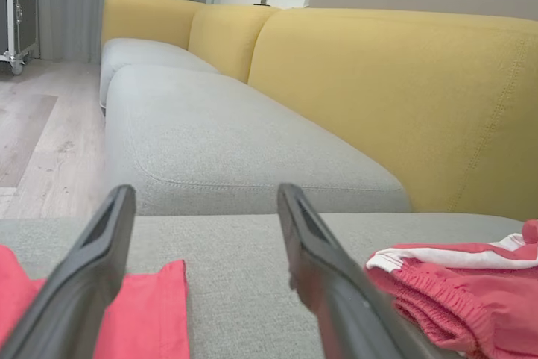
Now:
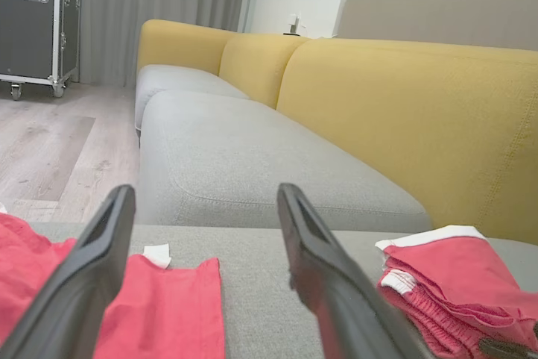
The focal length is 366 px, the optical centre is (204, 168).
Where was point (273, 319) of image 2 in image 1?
[250, 333]
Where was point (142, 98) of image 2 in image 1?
[107, 73]
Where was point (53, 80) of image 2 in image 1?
[10, 56]
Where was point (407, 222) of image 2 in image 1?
[385, 199]
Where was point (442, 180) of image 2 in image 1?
[420, 154]
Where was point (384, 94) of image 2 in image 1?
[360, 65]
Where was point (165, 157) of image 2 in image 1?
[128, 137]
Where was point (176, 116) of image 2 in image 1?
[142, 92]
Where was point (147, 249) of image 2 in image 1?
hidden
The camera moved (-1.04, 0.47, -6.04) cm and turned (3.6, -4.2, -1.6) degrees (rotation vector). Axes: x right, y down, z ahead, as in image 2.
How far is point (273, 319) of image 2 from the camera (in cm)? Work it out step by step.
In image 1: (250, 333)
Lens distortion: small
With the camera's turn undone = (250, 333) rotated by (-3.6, 4.2, 1.6) degrees = (274, 365)
Disparity in y = 365 - 319 = 46 px
Pixels from centre = 365 - 168 = 197 px
Depth = (focal length * move down - pixels from centre * move ahead) / disparity = (366 * 0.47 - 197 * (-6.04)) / 46 = (172.02 - (-1189.88)) / 46 = 1361.9 / 46 = 29.6 cm
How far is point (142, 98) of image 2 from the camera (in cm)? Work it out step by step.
In image 1: (107, 73)
Lens distortion: small
With the camera's turn undone = (107, 73) rotated by (-3.6, 4.2, 1.6) degrees = (139, 96)
Disparity in x = 139 - 142 = -3 px, too small to triangulate
Depth ~ 182.4 cm
